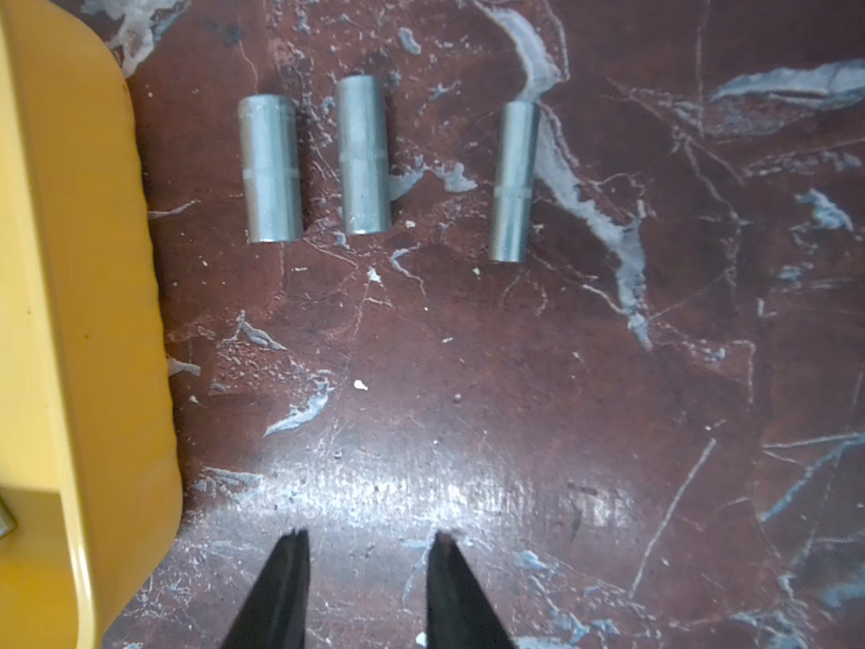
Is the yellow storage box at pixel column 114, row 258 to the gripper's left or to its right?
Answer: Pretty sure it's left.
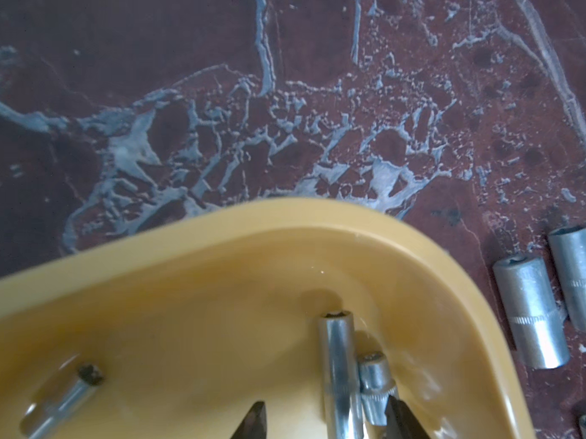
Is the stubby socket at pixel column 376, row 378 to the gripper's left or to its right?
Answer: Pretty sure it's right.
